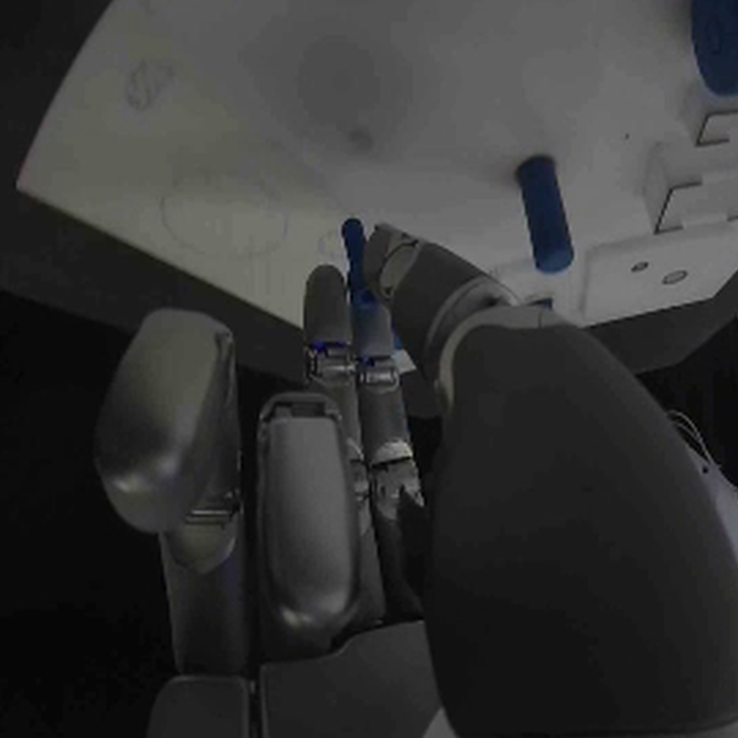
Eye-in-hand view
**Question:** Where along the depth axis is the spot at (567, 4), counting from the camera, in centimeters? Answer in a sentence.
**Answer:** The spot at (567, 4) sits 7.3 centimetres from the camera.

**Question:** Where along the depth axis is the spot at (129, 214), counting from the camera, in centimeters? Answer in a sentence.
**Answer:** The spot at (129, 214) sits 15.3 centimetres from the camera.

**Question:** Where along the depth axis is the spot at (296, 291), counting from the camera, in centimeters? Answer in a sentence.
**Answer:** The spot at (296, 291) sits 23.9 centimetres from the camera.

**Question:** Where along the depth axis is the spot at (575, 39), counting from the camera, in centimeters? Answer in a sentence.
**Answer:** The spot at (575, 39) sits 8.1 centimetres from the camera.

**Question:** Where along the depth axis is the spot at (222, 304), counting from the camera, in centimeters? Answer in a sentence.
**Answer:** The spot at (222, 304) sits 24.8 centimetres from the camera.

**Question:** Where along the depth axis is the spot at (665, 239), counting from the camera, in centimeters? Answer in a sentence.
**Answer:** The spot at (665, 239) sits 18.2 centimetres from the camera.

